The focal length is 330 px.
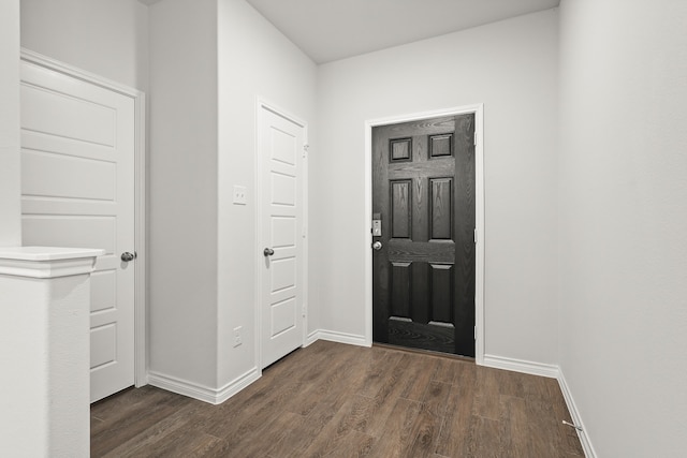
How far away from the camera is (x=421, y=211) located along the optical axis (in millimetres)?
2988

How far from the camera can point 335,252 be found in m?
3.36

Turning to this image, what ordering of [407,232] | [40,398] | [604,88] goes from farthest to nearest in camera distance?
[407,232], [604,88], [40,398]

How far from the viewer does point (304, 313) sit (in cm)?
319

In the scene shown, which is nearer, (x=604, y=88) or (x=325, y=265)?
(x=604, y=88)

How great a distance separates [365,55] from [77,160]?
2.52m

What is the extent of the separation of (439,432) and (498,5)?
2.96 meters

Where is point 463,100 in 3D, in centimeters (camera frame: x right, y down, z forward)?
(101, -109, 283)

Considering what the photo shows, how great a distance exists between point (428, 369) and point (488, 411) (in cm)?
63

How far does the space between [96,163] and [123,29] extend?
0.97 m

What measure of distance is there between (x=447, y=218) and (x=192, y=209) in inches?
79.8

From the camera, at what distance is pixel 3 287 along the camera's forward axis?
1092mm

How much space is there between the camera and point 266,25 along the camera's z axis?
106 inches

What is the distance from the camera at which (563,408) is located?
210 centimetres

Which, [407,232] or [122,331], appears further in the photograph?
[407,232]

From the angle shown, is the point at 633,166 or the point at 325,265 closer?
the point at 633,166

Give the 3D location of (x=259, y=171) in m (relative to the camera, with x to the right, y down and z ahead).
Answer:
(-0.65, -0.45, 2.59)

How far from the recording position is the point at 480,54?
2770mm

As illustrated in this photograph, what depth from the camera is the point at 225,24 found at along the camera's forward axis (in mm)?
2254

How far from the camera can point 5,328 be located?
1090 mm

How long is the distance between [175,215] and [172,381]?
3.86 feet

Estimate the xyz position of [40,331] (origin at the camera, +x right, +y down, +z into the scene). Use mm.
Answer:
(-909, 309, 1001)

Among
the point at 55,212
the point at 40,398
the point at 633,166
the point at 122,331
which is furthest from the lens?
the point at 122,331
